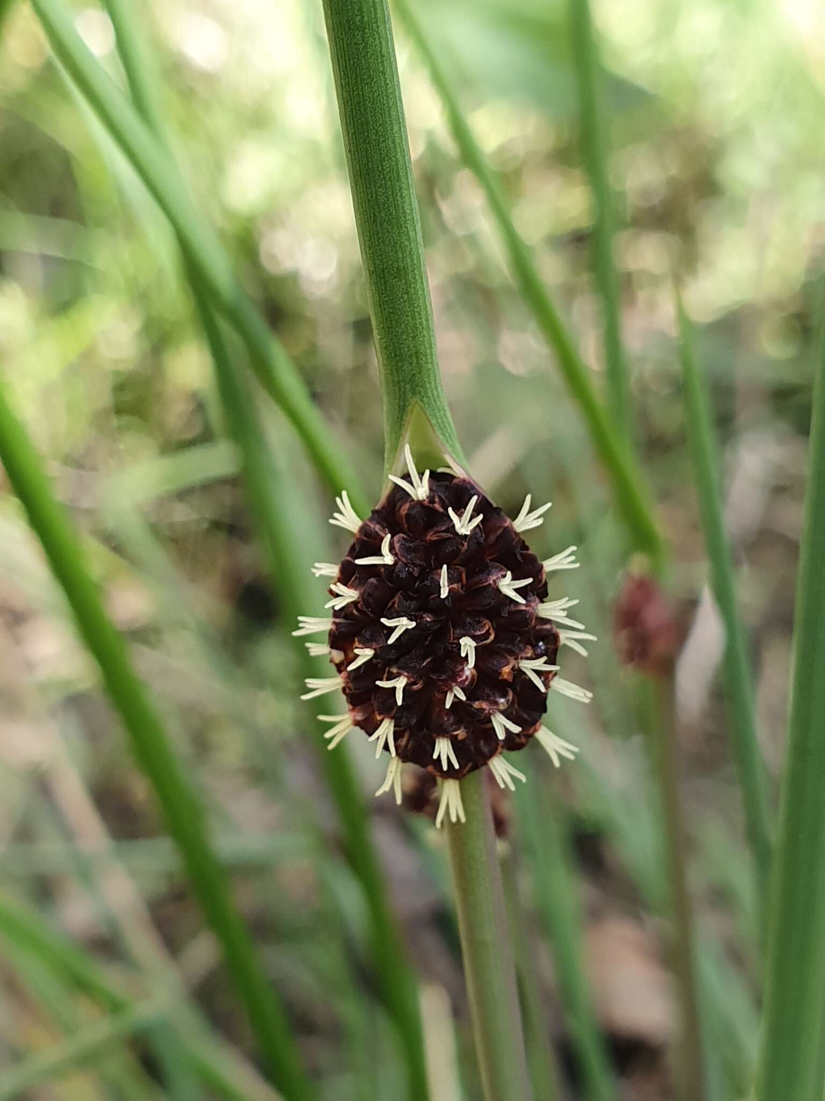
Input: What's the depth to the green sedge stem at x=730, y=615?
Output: around 12 cm
